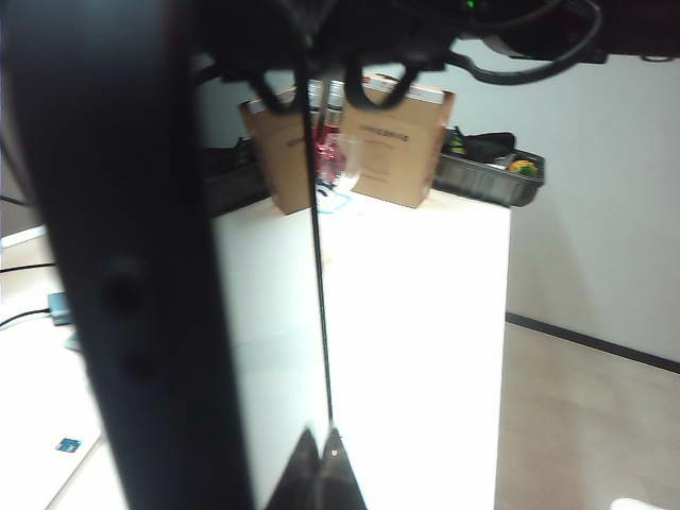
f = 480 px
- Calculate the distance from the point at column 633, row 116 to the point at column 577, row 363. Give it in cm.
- 102.6 centimetres
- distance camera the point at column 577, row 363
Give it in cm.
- 208.3 centimetres
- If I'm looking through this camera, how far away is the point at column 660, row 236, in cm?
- 193.5 centimetres
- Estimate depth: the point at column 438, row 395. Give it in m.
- 0.563 metres
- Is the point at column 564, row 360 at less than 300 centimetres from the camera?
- yes
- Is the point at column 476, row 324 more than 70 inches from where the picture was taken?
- no
